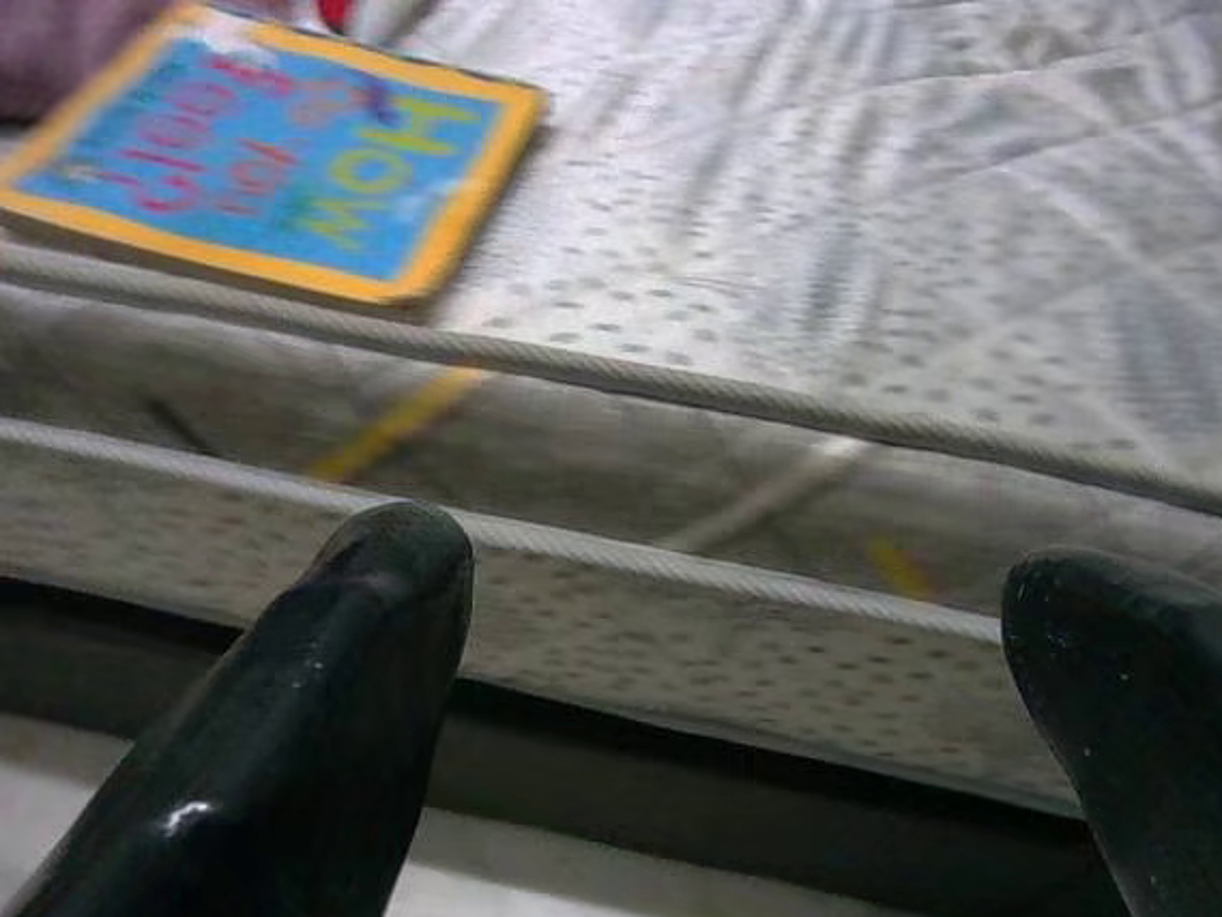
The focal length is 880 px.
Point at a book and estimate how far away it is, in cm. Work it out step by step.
Position in the image: (267, 149)
Endpoints: (64, 102), (487, 207)
Apparent size = sqrt((487 - 64)^2 + (207 - 102)^2) = 436 px
Actual size ≈ 18.8 cm
Distance from the camera = focal length * actual size / apparent size = 880 * 18.8 / 436 = 37.9 cm
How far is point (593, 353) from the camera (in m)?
0.336
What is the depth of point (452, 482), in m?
0.343
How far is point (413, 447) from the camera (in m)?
0.336
